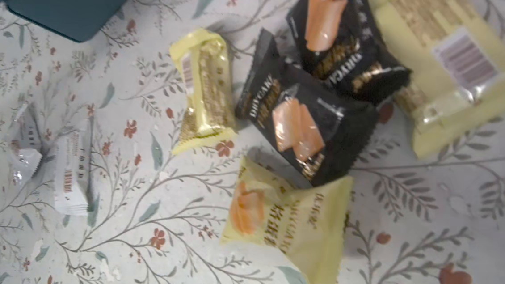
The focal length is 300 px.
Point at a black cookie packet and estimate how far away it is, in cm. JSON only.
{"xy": [347, 57], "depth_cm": 14.9}
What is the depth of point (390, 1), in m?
0.152
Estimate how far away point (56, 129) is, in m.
0.342
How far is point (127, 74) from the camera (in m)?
0.282
